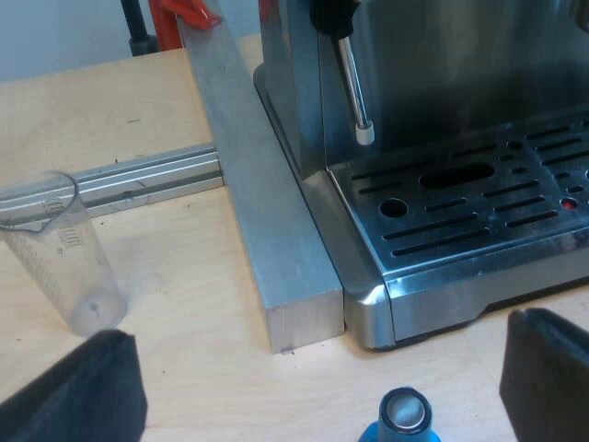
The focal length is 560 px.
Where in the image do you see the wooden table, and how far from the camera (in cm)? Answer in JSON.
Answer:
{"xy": [166, 312], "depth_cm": 40.9}

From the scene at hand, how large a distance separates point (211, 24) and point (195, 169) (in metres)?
0.21

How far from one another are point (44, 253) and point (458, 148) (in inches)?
11.70

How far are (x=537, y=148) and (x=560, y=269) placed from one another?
0.344 feet

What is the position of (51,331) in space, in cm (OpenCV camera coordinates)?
(-18.0, 6.9, 40.5)

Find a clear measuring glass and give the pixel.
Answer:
[60, 253]

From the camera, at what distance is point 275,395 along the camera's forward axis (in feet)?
1.17

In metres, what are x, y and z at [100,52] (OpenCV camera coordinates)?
(-0.479, -0.434, 1.339)

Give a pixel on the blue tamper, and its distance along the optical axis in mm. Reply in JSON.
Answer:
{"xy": [406, 416], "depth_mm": 260}

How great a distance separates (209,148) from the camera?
0.49 meters

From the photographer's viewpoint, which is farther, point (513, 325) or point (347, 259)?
point (347, 259)

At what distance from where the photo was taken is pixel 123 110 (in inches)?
23.81

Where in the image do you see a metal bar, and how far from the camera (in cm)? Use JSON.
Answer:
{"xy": [267, 239], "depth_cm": 38.1}

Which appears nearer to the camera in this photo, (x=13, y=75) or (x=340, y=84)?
(x=340, y=84)

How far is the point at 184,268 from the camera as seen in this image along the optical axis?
437 mm

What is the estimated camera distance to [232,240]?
1.493 feet

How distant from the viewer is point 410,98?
1.328 feet

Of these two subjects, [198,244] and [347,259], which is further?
[198,244]

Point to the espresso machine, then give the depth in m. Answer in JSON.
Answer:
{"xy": [368, 303], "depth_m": 0.339}

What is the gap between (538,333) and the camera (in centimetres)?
10.2

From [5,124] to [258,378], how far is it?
0.43m

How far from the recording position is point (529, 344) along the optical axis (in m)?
0.10
